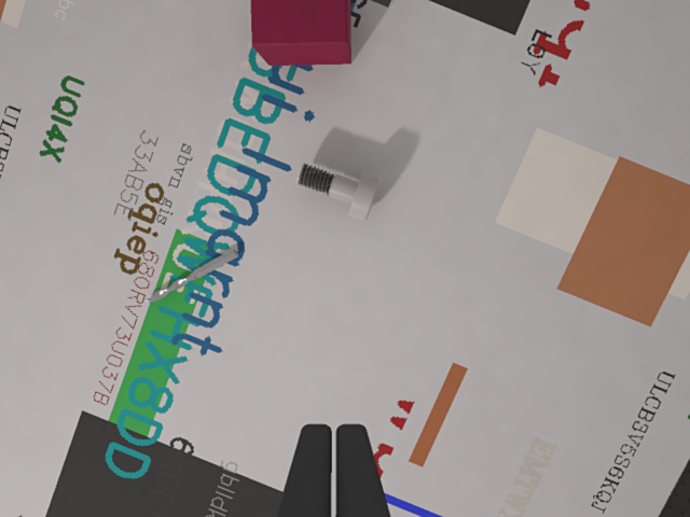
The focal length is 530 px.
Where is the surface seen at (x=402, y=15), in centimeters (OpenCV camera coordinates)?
(2.9, -12.0, 26.4)

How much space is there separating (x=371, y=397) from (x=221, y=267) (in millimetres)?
108

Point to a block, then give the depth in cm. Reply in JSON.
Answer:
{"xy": [302, 31], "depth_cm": 22.9}

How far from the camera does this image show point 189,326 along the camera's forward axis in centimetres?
29.2

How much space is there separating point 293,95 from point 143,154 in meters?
0.085

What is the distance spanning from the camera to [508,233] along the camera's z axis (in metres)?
0.276

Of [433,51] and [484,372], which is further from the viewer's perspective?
[484,372]

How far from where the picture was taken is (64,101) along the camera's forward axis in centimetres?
27.9

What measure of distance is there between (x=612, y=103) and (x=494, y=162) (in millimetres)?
64

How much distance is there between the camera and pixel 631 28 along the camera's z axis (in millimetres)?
259

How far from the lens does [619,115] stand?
0.265 meters

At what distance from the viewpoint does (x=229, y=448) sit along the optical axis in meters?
0.300

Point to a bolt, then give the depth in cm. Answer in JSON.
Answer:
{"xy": [343, 189], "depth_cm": 26.0}

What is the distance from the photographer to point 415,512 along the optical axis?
0.981 feet

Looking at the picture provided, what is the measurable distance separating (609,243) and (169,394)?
24.9 centimetres

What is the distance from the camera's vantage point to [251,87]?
0.273 m

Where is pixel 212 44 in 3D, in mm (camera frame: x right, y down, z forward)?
(-67, -109, 271)
